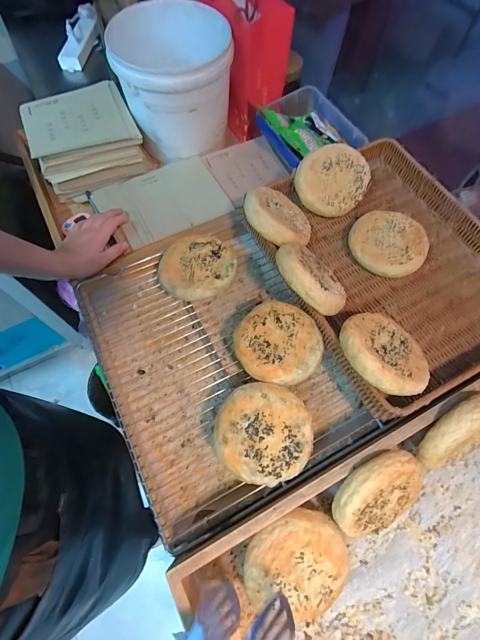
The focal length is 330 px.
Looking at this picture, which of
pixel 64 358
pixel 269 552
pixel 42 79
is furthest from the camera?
pixel 64 358

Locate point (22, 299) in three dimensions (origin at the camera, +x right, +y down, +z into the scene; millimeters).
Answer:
(-625, -59, 941)

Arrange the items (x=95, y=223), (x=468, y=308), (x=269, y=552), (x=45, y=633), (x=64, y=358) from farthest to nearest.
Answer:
(x=64, y=358), (x=95, y=223), (x=468, y=308), (x=45, y=633), (x=269, y=552)

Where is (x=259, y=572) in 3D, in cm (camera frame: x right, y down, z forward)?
(2.0, 26.8, 34.6)

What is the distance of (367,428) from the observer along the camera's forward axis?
1.424 ft

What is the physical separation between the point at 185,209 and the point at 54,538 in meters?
0.564

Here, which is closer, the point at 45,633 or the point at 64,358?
the point at 45,633

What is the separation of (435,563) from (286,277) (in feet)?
1.300

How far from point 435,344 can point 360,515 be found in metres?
0.260

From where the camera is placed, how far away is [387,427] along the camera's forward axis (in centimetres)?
42.3

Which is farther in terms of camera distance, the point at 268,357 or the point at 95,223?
the point at 95,223

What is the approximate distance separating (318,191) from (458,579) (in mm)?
559

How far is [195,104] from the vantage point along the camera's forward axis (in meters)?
0.579

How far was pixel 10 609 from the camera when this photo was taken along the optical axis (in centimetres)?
30.0

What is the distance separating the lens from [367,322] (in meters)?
0.423

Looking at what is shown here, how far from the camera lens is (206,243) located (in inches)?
20.21

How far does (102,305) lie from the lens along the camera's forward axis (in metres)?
0.547

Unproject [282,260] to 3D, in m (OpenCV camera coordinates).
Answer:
(0.055, -0.077, 0.425)

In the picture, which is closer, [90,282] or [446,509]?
[446,509]

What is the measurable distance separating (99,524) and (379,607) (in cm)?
44.9

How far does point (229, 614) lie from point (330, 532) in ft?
0.437

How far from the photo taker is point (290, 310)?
18.37 inches

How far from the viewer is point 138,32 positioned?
0.662 metres
